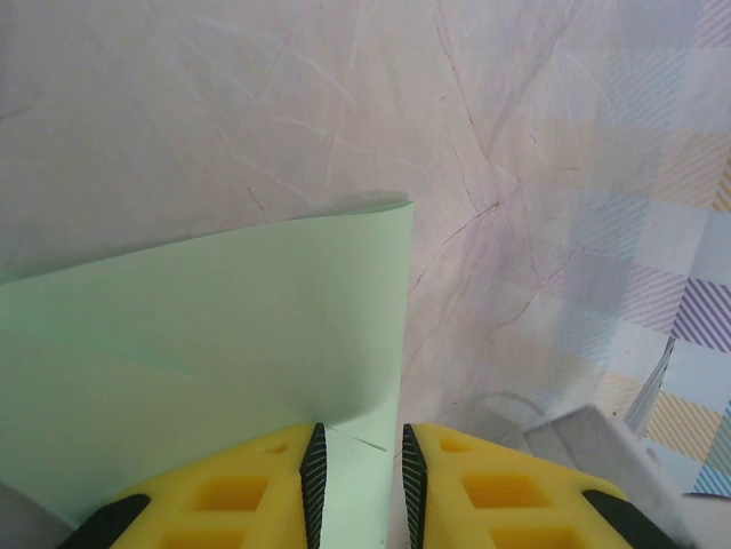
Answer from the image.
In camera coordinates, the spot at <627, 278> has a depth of 0.272 m.
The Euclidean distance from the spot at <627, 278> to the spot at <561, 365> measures 0.093 m.
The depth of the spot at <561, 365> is 0.220 m.
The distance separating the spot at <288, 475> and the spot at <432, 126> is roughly 0.071 m.
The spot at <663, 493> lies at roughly 0.102 m from the camera.
